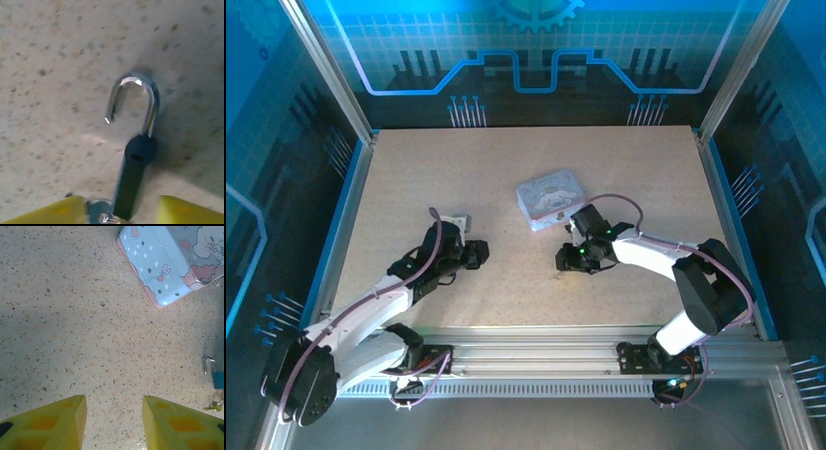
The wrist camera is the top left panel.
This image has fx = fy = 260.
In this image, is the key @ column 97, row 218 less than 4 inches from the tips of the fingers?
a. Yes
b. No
a.
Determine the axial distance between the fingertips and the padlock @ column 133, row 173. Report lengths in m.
0.013 meters
